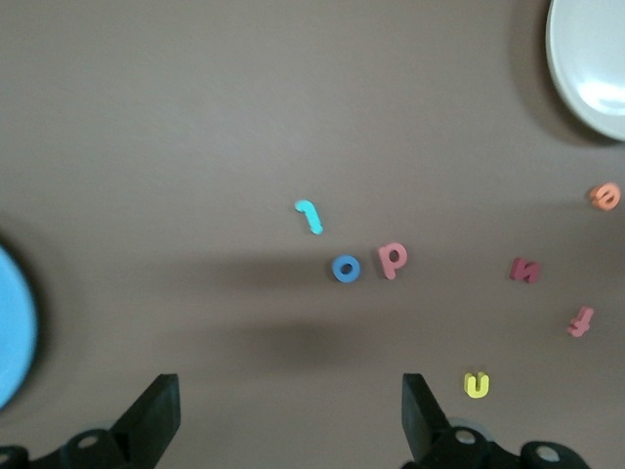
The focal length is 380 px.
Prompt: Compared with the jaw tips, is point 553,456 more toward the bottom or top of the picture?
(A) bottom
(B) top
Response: (A) bottom

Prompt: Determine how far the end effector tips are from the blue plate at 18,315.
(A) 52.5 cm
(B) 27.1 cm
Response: (B) 27.1 cm

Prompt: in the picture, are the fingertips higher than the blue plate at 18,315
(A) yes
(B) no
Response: (B) no

